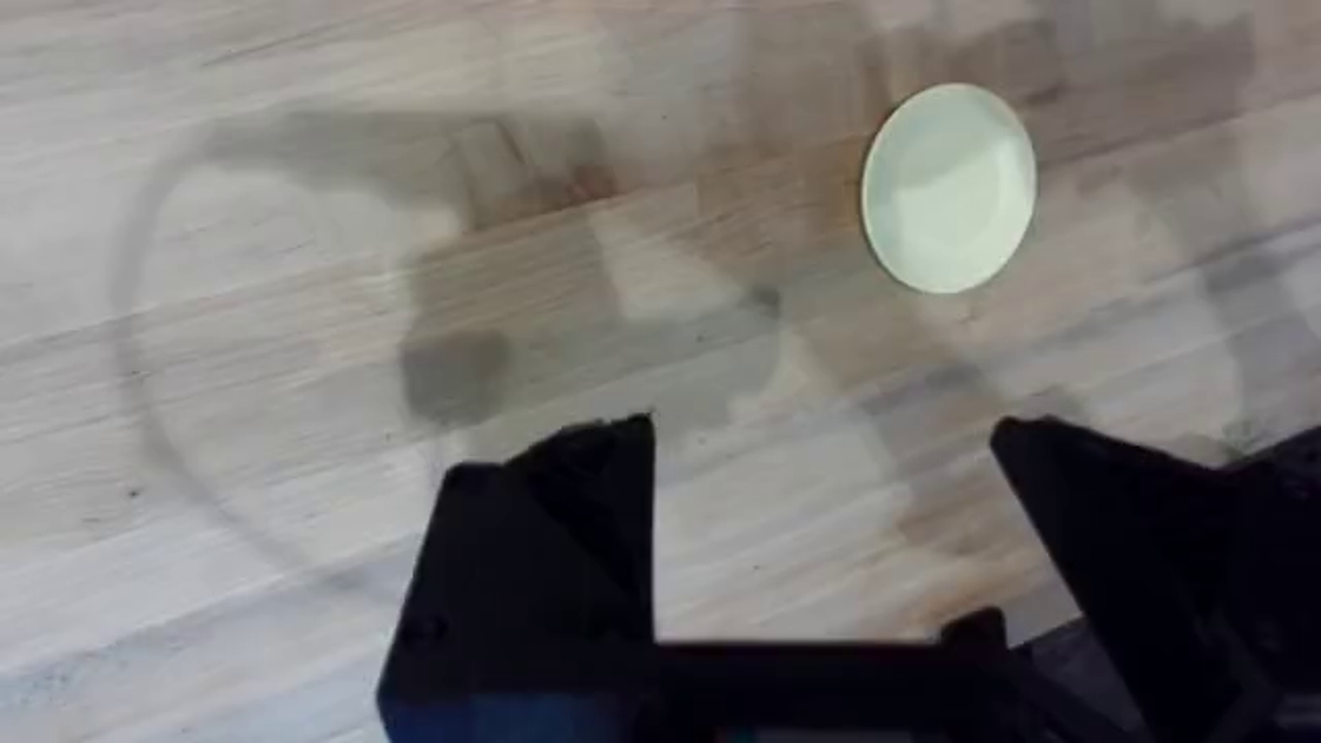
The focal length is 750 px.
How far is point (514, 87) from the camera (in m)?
0.352
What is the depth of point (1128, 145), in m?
0.462
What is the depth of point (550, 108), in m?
0.358
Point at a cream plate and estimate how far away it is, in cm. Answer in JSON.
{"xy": [952, 162], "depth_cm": 42.2}
